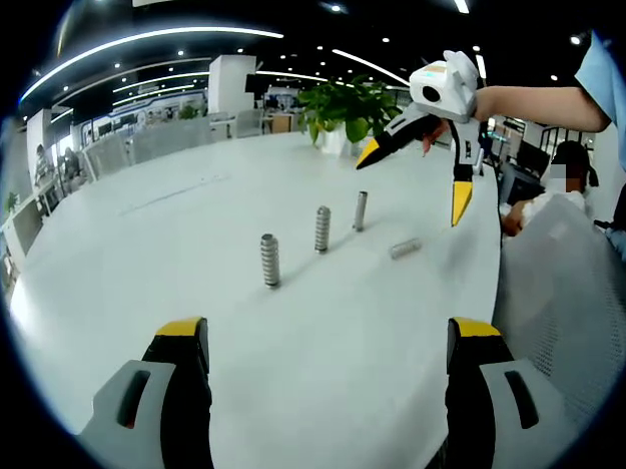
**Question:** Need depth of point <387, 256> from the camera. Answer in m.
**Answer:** About 0.260 meters

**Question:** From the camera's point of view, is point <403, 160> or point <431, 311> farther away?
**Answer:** Point <403, 160>

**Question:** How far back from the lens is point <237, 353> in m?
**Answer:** About 0.147 meters

